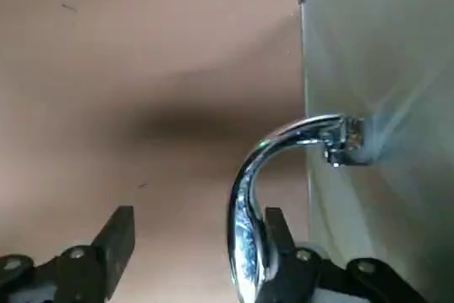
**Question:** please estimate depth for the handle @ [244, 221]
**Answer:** 5 in

